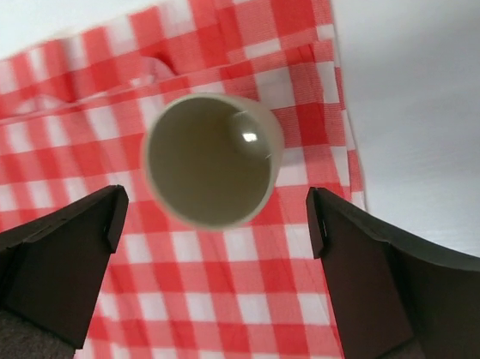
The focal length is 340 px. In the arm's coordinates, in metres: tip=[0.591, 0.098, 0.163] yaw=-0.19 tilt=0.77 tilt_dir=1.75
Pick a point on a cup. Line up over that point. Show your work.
Cup: at (214, 146)
Spot straight below the gripper: (277, 148)
Error right in the picture ≈ -0.041 m
Error up in the picture ≈ 0.003 m
Picture right, in the arm's axes = (cos(yaw), sin(yaw)) = (cos(-0.19), sin(-0.19)) = (0.982, -0.189)
Picture up, in the arm's axes = (-sin(yaw), cos(yaw)) = (0.189, 0.982)
Move = error right × picture right + error up × picture up = -0.041 × (0.982, -0.189) + 0.003 × (0.189, 0.982) = (-0.040, 0.011) m
New position = tip + move = (0.591, 0.098) + (-0.040, 0.011) = (0.551, 0.109) m
Length of the move = √((-0.040)² + 0.011²) = 0.041 m
Lined up already (within 0.02 m)? 0.041 ≥ 0.02, so no
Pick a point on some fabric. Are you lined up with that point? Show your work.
Fabric: at (47, 123)
Spot straight below the gripper: (277, 148)
Error right in the picture ≈ -0.226 m
Error up in the picture ≈ 0.015 m
Picture right, in the arm's axes = (cos(yaw), sin(yaw)) = (cos(-0.19), sin(-0.19)) = (0.982, -0.189)
Picture up, in the arm's axes = (-sin(yaw), cos(yaw)) = (0.189, 0.982)
Move = error right × picture right + error up × picture up = -0.226 × (0.982, -0.189) + 0.015 × (0.189, 0.982) = (-0.219, 0.057) m
New position = tip + move = (0.591, 0.098) + (-0.219, 0.057) = (0.372, 0.155) m
Length of the move = √((-0.219)² + 0.057²) = 0.226 m
Lined up (within 0.02 m)? 0.226 ≥ 0.02, so no
